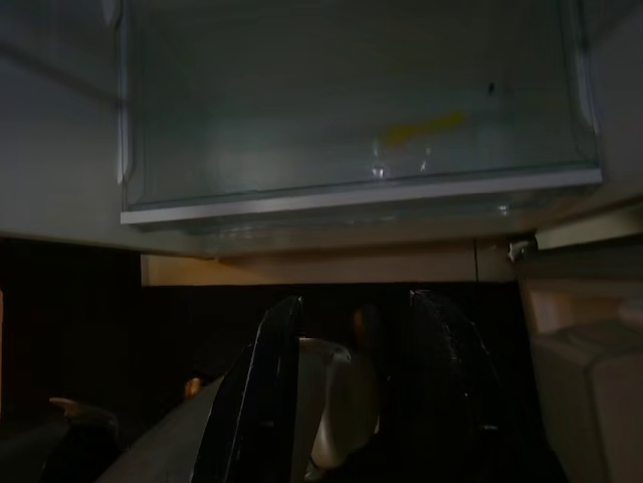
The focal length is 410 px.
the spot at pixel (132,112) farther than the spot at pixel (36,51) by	10.9 cm
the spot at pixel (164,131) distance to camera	46.9 cm
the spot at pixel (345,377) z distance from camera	35.7 cm
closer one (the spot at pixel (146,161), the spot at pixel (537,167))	The spot at pixel (537,167)
